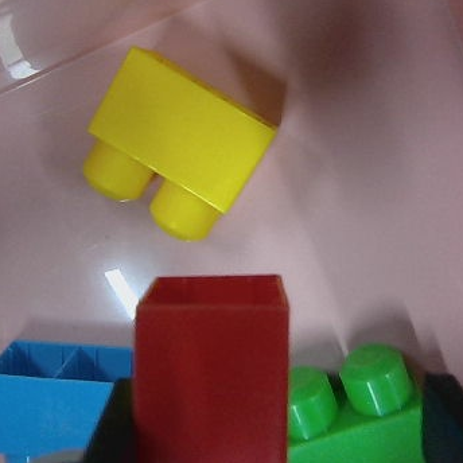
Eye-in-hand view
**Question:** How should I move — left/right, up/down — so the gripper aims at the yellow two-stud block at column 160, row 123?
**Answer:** 1.6 inches to the left, 2.8 inches up.

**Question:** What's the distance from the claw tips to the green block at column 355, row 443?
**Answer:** Around 4.2 inches.

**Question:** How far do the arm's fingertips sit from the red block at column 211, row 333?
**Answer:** Around 1.4 inches.

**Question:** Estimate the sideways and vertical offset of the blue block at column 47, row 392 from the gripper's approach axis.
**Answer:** 3.6 inches to the left, 1.5 inches down.

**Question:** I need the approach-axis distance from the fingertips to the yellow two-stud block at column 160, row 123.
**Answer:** Around 3.3 inches.

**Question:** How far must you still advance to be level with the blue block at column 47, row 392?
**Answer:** Around 3.7 inches.

